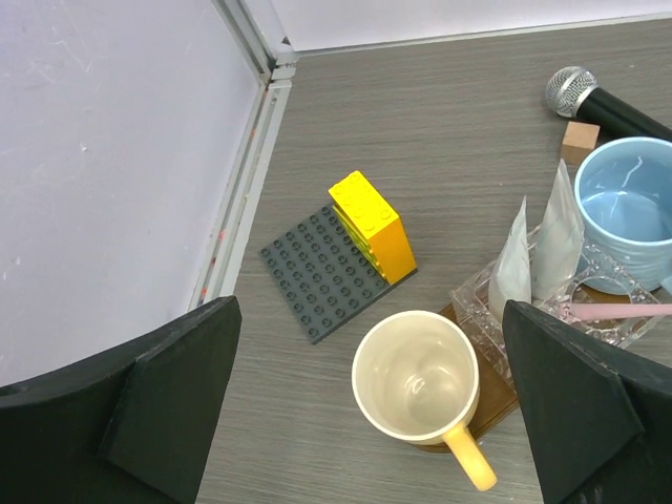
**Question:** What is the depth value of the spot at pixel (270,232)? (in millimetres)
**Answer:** approximately 530 millimetres

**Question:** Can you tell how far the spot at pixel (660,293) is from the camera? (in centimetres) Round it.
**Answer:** approximately 37 centimetres

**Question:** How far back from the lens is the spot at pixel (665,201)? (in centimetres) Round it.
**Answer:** approximately 35 centimetres

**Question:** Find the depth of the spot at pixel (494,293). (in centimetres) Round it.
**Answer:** approximately 29 centimetres

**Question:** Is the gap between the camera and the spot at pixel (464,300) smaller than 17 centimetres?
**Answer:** no

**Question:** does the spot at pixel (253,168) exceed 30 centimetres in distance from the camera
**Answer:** yes

